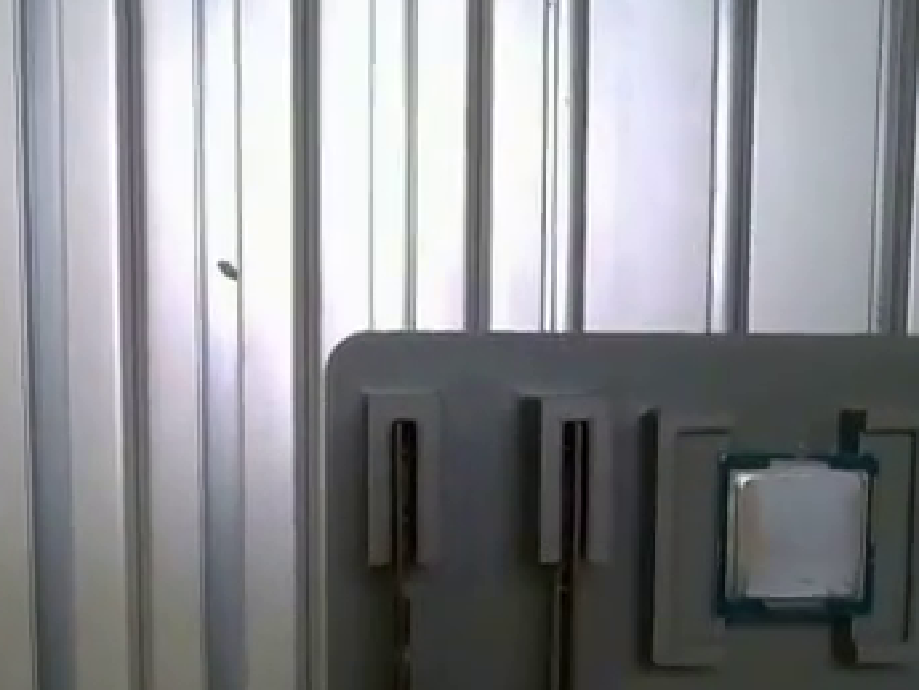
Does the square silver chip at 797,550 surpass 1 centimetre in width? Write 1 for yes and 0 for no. 1
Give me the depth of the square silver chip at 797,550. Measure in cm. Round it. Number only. 23
